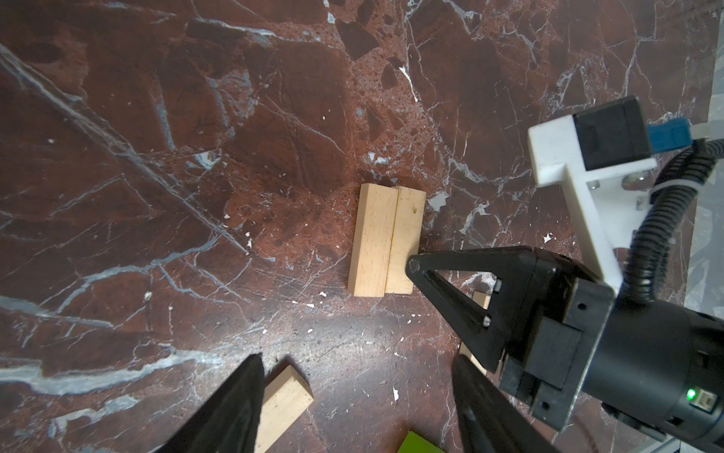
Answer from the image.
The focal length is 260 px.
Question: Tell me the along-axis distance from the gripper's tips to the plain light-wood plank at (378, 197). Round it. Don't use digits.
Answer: eleven centimetres

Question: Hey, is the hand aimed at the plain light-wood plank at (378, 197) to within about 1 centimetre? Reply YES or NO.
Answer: NO

